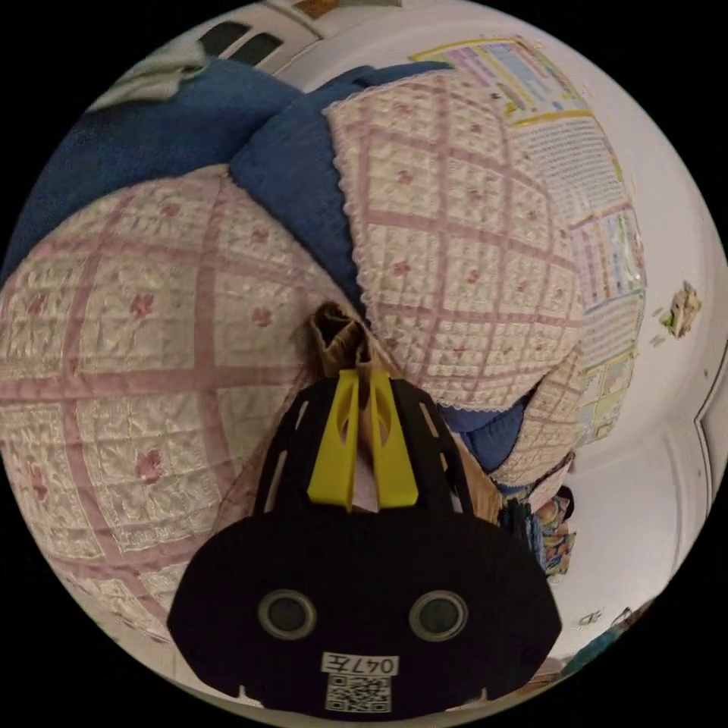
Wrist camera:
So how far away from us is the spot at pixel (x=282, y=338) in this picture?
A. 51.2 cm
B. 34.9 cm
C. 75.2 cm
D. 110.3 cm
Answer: A
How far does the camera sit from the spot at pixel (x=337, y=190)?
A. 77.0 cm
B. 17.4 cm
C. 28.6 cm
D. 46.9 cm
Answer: D
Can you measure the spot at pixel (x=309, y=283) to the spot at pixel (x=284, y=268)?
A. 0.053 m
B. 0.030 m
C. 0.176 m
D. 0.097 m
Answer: D
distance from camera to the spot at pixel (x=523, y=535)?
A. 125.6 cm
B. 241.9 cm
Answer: A
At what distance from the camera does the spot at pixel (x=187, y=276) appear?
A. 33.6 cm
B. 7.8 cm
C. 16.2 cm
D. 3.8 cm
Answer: A
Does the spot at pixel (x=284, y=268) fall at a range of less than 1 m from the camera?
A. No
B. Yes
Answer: B
